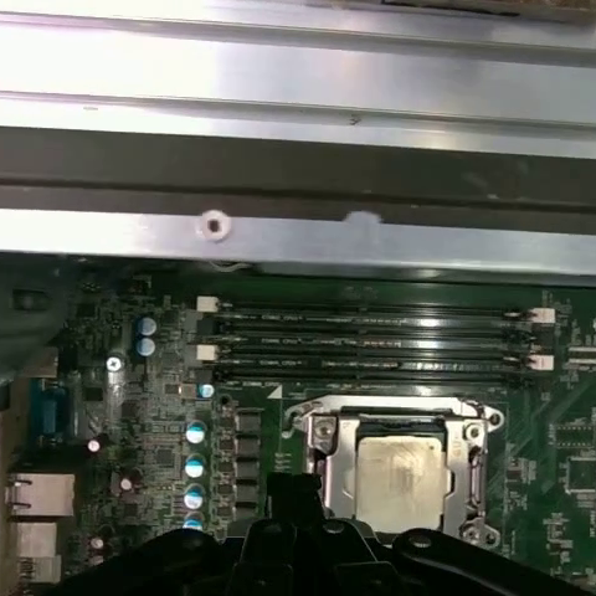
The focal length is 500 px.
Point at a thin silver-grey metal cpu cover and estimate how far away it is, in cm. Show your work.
Location: (329, 461)
Endpoints: (306, 461), (486, 472)
Size in pixels = √((486 − 306)² + (472 − 461)²) = 180 px
True size ≈ 8.3 cm
Distance = focal length × true size / size in pixels = 500 × 8.3 / 180 = 23.1 cm
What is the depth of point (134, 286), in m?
0.221
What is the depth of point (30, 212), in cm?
7.4
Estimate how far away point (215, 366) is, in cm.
21.3
